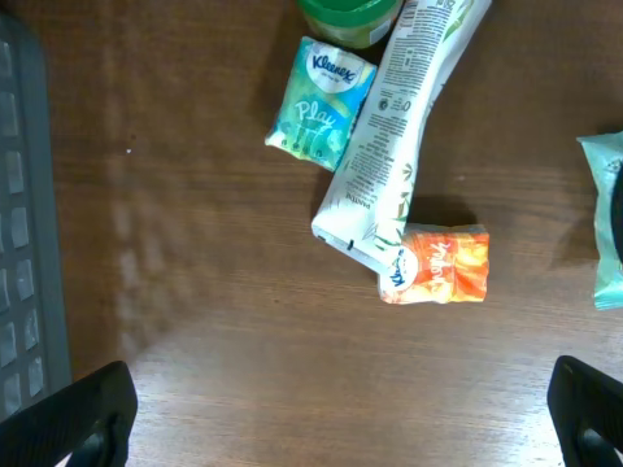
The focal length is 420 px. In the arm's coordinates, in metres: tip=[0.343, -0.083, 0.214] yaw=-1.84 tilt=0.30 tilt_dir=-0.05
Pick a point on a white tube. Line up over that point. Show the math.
White tube: at (397, 143)
Spot straight below the gripper: (363, 240)
Gap right in the picture ≈ 0.020 m
Gap up in the picture ≈ 0.063 m
Picture right, in the arm's axes = (cos(yaw), sin(yaw)) = (cos(-1.84), sin(-1.84)) = (-0.266, -0.964)
Picture up, in the arm's axes = (-sin(yaw), cos(yaw)) = (0.964, -0.266)
Move = gap right × picture right + gap up × picture up = 0.020 × (-0.266, -0.964) + 0.063 × (0.964, -0.266) = (0.055, -0.036) m
New position = tip + move = (0.343, -0.083) + (0.055, -0.036) = (0.398, -0.119) m
Length of the move = √(0.055² + (-0.036)²) = 0.066 m
Lined up to begin with (within 0.02 m)? 0.066 ≥ 0.02, so no
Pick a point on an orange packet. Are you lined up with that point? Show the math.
Orange packet: at (439, 265)
Spot straight below the gripper: (363, 240)
Gap right in the picture ≈ 0.052 m
Gap up in the picture ≈ -0.018 m
Picture right, in the arm's axes = (cos(yaw), sin(yaw)) = (cos(-1.84), sin(-1.84)) = (-0.266, -0.964)
Picture up, in the arm's axes = (-sin(yaw), cos(yaw)) = (0.964, -0.266)
Move = gap right × picture right + gap up × picture up = 0.052 × (-0.266, -0.964) + (-0.018) × (0.964, -0.266) = (-0.031, -0.045) m
New position = tip + move = (0.343, -0.083) + (-0.031, -0.045) = (0.312, -0.128) m
Length of the move = √((-0.031)² + (-0.045)²) = 0.055 m
Lined up (within 0.02 m)? 0.055 ≥ 0.02, so no
